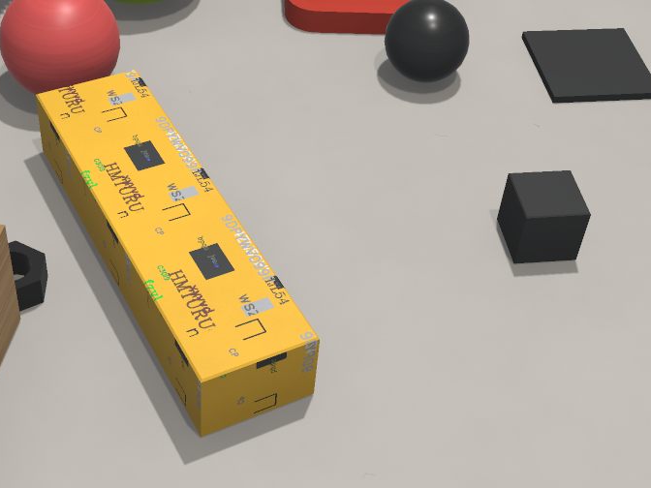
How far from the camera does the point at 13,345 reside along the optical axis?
0.449m

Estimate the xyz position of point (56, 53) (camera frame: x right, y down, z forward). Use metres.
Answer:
(-0.123, -0.087, 0.520)

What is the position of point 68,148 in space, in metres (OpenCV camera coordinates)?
(-0.109, -0.040, 0.484)

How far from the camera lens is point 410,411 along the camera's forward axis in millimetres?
441

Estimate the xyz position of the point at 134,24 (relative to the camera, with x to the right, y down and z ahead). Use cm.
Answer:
(-10.2, -11.7, 60.9)

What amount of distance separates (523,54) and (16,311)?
1.016ft

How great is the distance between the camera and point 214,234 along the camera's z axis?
0.453 m

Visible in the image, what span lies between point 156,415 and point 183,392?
0.014 metres

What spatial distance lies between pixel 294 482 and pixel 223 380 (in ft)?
0.151

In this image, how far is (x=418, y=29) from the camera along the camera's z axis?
561 mm

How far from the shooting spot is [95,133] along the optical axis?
492 mm

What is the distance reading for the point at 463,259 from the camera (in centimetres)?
50.3

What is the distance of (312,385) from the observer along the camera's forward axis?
0.439 m

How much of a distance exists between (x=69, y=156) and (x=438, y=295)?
6.58 inches

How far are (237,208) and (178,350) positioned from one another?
0.114 meters

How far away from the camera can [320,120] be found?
0.564 m

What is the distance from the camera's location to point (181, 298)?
16.85 inches
